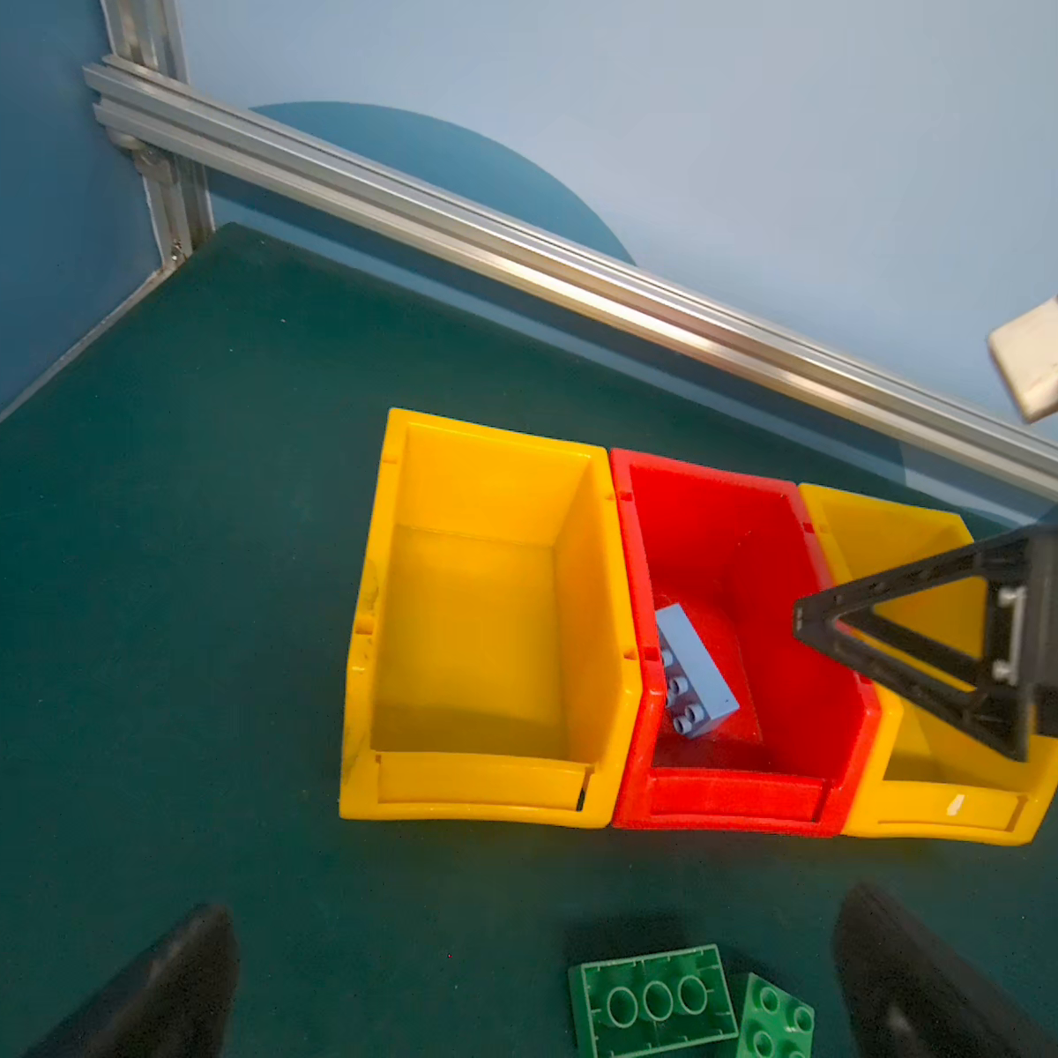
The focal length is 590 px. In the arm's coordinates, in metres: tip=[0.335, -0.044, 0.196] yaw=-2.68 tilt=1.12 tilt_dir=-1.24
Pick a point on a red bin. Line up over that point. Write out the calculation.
Red bin: pixel (722, 545)
Where the gripper would land: (399, 984)
Offset right in the picture ≈ 0.174 m
Offset up in the picture ≈ 0.217 m
Picture right, in the arm's axes = (cos(yaw), sin(yaw)) = (cos(-2.68), sin(-2.68)) = (-0.895, -0.445)
Picture up, in the arm's axes = (-sin(yaw), cos(yaw)) = (0.445, -0.895)
Move = offset right × picture right + offset up × picture up = 0.174 × (-0.895, -0.445) + 0.217 × (0.445, -0.895) = (-0.059, -0.272) m
New position = tip + move = (0.335, -0.044) + (-0.059, -0.272) = (0.276, -0.316) m
Length of the move = √((-0.059)² + (-0.272)²) = 0.278 m
Already lined up (within 0.02 m)? 0.278 ≥ 0.02, so no
